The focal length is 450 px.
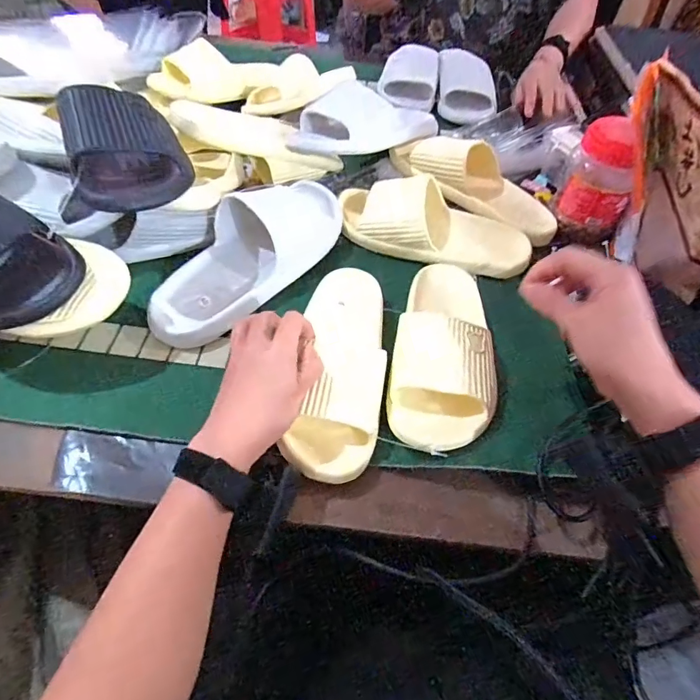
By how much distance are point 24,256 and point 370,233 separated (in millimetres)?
360

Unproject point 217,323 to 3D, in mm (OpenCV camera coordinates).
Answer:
(-140, -28, 473)

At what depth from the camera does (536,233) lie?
0.61 meters

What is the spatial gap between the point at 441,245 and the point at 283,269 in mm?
209

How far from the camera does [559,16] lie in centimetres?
87.4

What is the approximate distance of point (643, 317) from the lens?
31.8 centimetres

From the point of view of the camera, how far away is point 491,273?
21.98 inches

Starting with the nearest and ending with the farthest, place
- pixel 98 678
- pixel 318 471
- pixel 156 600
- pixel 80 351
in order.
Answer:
pixel 98 678 → pixel 156 600 → pixel 318 471 → pixel 80 351

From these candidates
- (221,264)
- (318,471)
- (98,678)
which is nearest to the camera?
(98,678)

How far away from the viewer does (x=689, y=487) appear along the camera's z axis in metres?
0.30

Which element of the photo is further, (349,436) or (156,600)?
(349,436)

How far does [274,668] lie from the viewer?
0.33 meters

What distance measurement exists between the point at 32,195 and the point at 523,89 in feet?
2.53

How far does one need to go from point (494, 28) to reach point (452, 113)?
28.2 cm

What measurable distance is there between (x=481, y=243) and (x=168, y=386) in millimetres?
412

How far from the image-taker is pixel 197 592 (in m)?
0.32

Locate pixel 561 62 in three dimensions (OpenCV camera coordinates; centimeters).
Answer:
(38.2, -51.8, 80.5)

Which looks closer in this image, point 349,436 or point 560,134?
point 349,436

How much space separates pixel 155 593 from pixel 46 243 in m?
0.32

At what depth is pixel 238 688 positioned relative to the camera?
1.018ft

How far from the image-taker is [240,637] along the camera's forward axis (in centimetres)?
32.6

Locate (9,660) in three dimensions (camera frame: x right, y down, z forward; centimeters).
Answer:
(-30.7, 28.0, 40.3)
